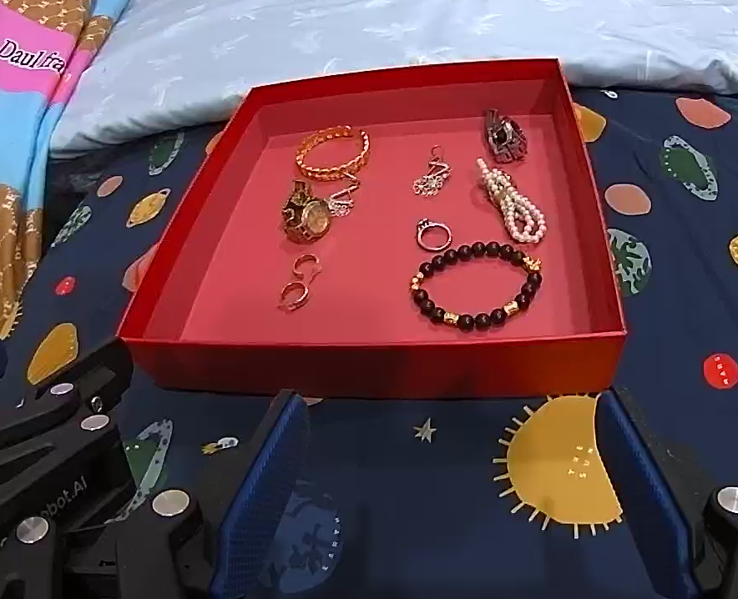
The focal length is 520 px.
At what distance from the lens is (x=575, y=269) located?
26.8cm

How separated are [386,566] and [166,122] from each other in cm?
41.7

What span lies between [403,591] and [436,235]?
0.661 feet

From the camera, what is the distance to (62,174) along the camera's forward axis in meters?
0.510

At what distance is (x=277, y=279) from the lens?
0.315 meters

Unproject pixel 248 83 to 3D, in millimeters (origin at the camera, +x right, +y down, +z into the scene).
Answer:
(-112, -187, 420)

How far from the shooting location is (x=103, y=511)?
0.318 ft

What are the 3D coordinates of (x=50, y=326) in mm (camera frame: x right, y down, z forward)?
(-247, 24, 344)

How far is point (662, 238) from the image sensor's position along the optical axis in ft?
0.881

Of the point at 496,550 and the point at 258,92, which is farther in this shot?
the point at 258,92

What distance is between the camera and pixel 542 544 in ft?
0.625

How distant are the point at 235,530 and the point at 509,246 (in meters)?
0.237

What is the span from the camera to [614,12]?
0.400 m

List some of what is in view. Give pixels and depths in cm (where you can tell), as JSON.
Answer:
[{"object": "gold bangle", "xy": [333, 153]}, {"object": "silver earring", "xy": [433, 176], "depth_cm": 33.8}, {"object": "ring", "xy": [433, 234]}, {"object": "shallow red box", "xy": [366, 364], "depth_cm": 22.1}, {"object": "gold watch", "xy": [308, 215], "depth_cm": 32.0}, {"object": "dark clip", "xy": [506, 136], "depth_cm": 33.5}]

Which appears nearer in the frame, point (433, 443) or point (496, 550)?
point (496, 550)

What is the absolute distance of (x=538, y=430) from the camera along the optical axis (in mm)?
220

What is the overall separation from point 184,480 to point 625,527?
0.212m

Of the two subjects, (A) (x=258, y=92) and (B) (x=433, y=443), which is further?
(A) (x=258, y=92)
